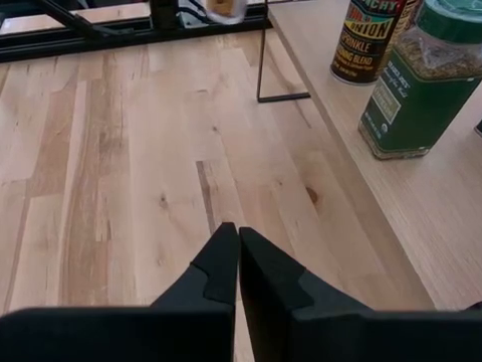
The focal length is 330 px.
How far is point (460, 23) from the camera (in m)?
0.17
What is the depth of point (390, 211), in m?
0.22
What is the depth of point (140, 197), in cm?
41.9
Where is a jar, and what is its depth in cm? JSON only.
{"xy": [441, 60], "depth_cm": 18.4}
